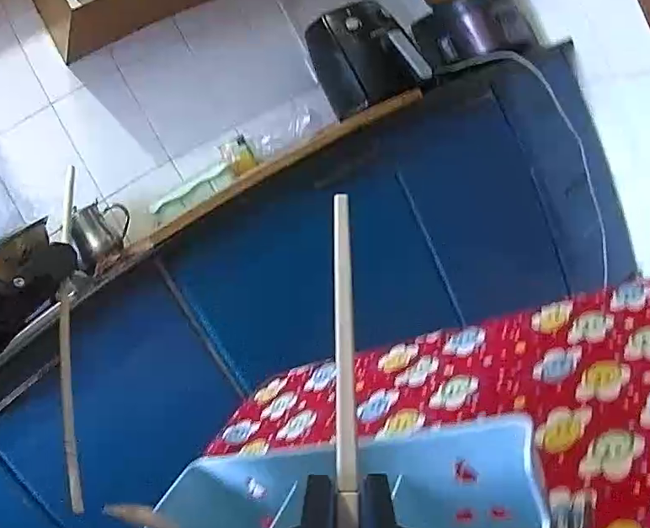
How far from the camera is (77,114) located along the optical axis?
1161 millimetres

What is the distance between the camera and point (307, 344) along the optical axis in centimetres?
88.2

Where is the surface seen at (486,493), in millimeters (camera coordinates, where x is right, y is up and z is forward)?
(70, -97, 198)

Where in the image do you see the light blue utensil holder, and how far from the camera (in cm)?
(476,474), 19.7 cm

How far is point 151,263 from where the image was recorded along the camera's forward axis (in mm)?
758

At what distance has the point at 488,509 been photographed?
201mm

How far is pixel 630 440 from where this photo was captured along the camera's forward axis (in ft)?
0.828

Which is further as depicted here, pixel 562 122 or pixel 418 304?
pixel 562 122

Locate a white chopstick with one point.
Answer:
(342, 348)

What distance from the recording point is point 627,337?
34.2 cm

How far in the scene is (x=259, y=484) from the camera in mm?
256

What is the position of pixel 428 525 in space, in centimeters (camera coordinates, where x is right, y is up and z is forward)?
(4.9, -12.3, 21.9)

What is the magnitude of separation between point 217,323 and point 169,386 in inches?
4.90

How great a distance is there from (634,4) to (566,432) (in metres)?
1.285

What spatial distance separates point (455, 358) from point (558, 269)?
0.937 meters

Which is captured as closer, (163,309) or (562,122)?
(163,309)

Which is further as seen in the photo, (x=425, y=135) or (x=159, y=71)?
(x=159, y=71)

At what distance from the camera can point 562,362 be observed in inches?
14.04

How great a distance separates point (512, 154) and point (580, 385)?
938 mm
